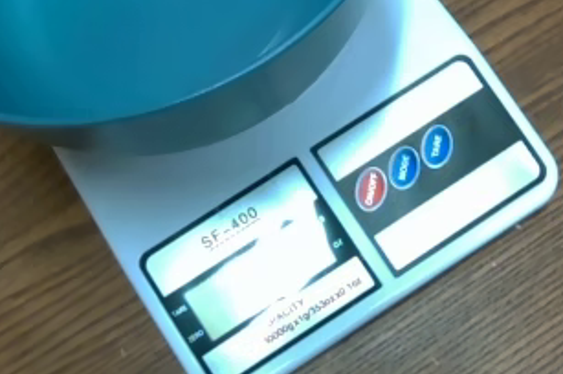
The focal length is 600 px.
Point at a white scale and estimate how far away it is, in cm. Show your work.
Pixel: (279, 230)
Edge pixels: (134, 287), (488, 66)
Apparent span = sqrt((488 - 134)^2 + (287 - 66)^2) = 417 px
True span: about 15.2 cm
Distance from the camera = focal length * true span / apparent span = 600 * 15.2 / 417 = 21.9 cm
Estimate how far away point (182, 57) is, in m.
0.211
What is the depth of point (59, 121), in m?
0.133
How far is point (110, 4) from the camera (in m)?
0.216
